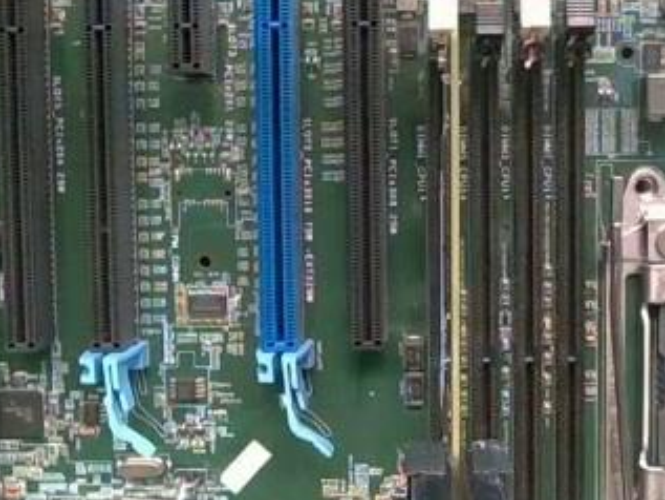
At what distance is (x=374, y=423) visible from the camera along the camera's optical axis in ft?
0.675

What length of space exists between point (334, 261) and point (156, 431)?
0.061 m

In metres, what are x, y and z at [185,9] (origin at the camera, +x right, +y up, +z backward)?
(-0.034, 0.056, -0.193)

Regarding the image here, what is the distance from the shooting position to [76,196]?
0.680ft

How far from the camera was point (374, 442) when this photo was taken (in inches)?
8.12

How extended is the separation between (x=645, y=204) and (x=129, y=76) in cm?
12.8

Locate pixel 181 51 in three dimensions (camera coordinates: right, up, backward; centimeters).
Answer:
(-3.4, 4.6, -19.1)

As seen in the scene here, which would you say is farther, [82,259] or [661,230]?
[82,259]

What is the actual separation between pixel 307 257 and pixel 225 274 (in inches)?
0.80

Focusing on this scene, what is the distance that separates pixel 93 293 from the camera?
0.675ft

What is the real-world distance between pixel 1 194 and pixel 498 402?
0.422ft

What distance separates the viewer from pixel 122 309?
204mm

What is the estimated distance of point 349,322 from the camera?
0.665 ft

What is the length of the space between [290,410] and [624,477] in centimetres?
8.1

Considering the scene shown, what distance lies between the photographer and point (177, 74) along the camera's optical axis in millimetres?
193

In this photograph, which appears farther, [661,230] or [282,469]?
[282,469]

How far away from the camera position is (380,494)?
20.8 centimetres

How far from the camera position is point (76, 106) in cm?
20.5

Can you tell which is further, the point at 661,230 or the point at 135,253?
the point at 135,253

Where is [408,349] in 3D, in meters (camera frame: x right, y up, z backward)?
(0.019, -0.024, -0.202)

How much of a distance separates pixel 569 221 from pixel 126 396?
0.111 m
